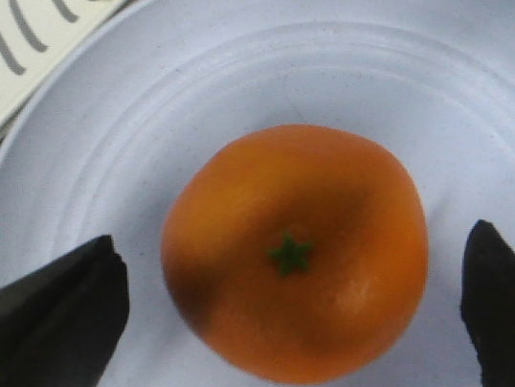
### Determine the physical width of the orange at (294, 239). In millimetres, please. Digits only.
70

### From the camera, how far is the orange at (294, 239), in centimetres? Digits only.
11.1

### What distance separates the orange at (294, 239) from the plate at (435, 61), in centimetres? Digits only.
10.2

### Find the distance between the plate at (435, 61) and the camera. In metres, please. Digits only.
0.177

